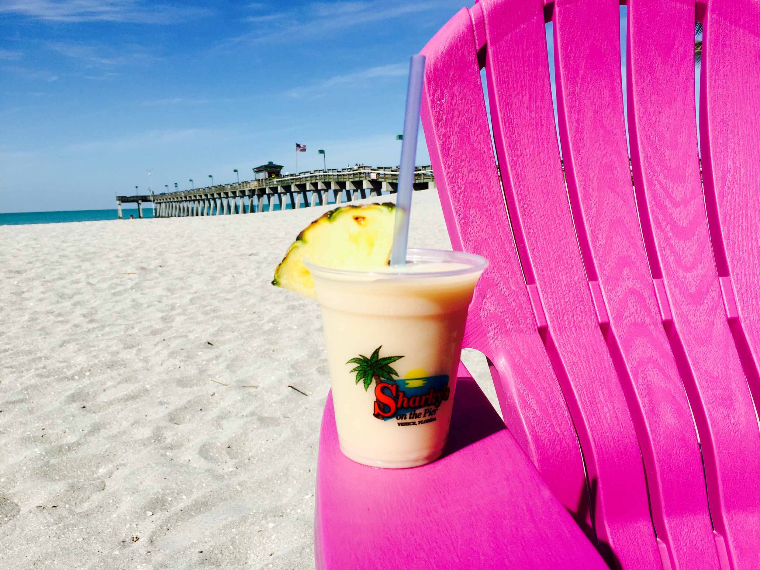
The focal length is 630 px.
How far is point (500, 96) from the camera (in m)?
0.549
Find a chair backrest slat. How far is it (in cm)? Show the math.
Pixel: (502, 275)
Edge pixels: (438, 36), (582, 518)
Apparent size = √((582 − 438)² + (518 − 36)²) = 503 px
Real size ≈ 42.1 cm
Depth = focal length × real size / apparent size = 630 × 42.1 / 503 = 52.7 cm
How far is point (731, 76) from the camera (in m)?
0.585
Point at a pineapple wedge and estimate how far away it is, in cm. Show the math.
Pixel: (339, 245)
Edge pixels: (272, 281), (394, 216)
Apparent size = √((394 − 272)² + (281 − 216)²) = 138 px
Real size ≈ 7.8 cm
Depth = focal length × real size / apparent size = 630 × 7.8 / 138 = 35.6 cm
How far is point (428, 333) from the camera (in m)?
0.330
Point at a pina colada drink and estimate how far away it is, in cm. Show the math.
Pixel: (384, 331)
Edge pixels: (354, 206), (418, 464)
Apparent size = √((418 − 354)² + (464 − 206)²) = 266 px
Real size ≈ 14.4 cm
Depth = focal length × real size / apparent size = 630 × 14.4 / 266 = 34.1 cm
